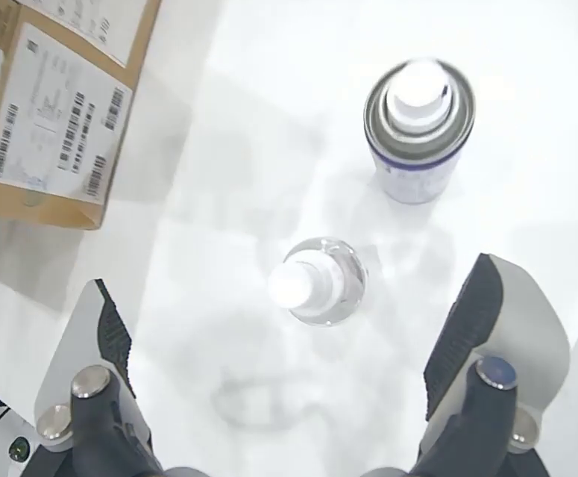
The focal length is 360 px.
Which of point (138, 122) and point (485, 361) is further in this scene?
point (138, 122)

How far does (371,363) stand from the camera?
0.24m

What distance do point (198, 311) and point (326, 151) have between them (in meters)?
0.16

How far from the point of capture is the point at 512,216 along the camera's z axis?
21.8 centimetres

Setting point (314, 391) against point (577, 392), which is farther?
point (577, 392)

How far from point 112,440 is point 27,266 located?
1.167 feet

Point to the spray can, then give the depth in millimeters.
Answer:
[419, 139], 143 millimeters

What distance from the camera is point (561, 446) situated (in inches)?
24.95

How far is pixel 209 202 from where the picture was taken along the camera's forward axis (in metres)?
0.29

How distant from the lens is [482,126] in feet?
0.74

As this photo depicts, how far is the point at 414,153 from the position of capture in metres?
0.15

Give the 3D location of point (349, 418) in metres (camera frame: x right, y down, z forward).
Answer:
(0.038, 0.125, 0.242)

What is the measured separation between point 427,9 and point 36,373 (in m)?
0.44

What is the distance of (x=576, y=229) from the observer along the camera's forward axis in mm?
207

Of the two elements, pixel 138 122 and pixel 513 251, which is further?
pixel 138 122

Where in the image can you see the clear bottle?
(318,289)

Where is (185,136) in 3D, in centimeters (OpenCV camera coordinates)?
(-8.7, -7.8, 29.6)

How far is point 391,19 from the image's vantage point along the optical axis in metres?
0.25

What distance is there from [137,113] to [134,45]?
54 mm
